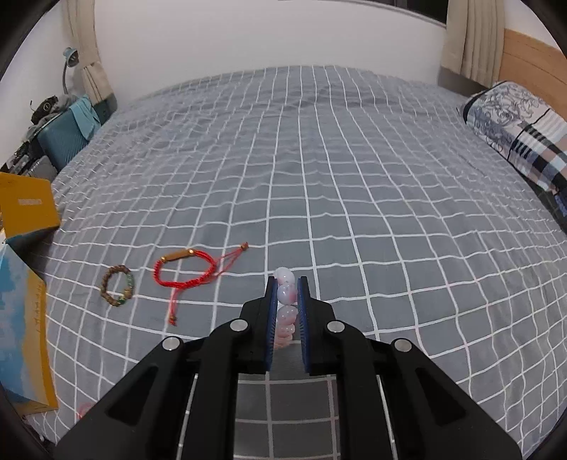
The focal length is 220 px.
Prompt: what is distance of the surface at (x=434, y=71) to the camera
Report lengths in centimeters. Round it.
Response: About 68cm

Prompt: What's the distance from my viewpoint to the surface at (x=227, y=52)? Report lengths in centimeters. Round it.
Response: About 70cm

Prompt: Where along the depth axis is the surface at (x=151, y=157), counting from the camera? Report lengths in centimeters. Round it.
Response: About 45cm

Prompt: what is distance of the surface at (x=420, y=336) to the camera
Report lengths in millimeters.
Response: About 162mm

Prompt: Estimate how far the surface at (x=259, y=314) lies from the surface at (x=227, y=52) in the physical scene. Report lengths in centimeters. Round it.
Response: About 107cm

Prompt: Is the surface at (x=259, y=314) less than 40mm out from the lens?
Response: No

